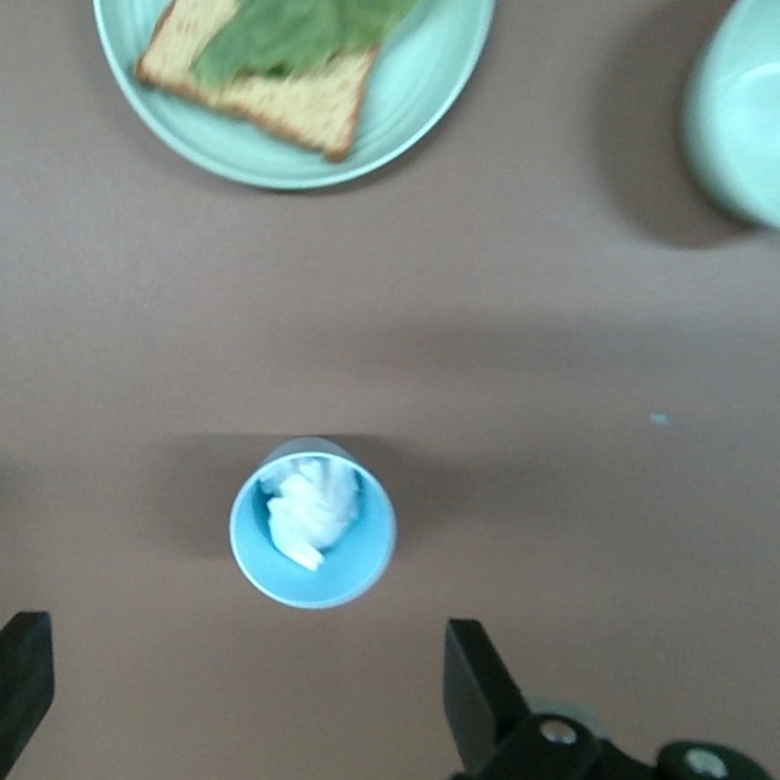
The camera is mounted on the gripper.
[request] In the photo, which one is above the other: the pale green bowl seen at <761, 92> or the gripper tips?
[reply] the pale green bowl seen at <761, 92>
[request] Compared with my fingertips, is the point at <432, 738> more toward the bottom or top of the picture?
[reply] bottom
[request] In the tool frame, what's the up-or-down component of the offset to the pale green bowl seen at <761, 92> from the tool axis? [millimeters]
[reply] up: 207
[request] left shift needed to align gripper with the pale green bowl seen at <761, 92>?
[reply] no
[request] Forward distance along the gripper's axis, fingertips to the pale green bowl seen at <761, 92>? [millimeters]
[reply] 201
